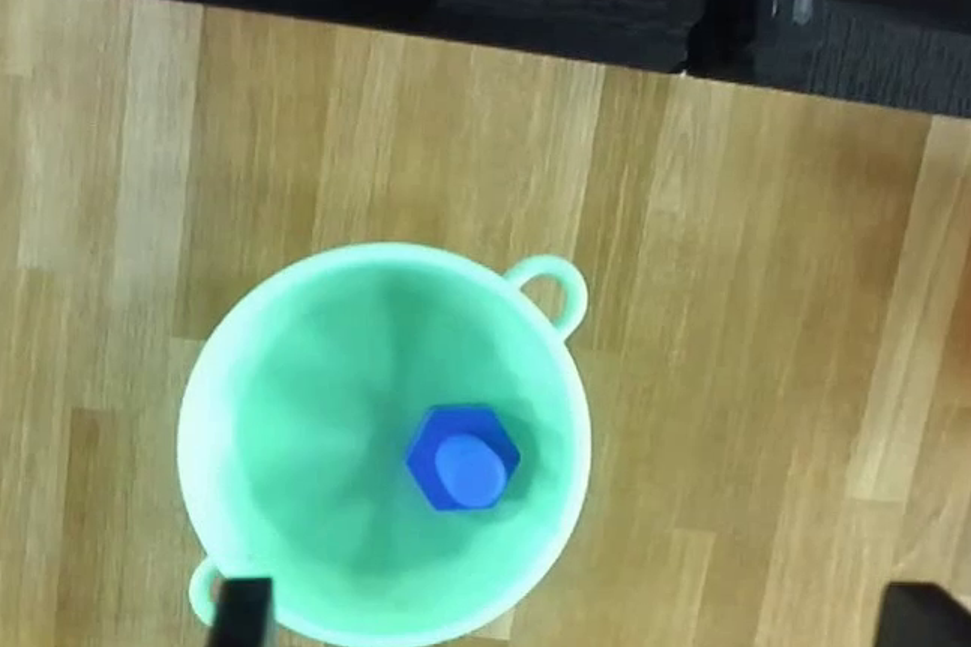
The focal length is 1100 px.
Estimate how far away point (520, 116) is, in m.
0.447
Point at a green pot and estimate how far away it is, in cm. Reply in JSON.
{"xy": [300, 571], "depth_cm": 46.7}
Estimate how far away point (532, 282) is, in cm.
46.0
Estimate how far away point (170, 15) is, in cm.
43.8
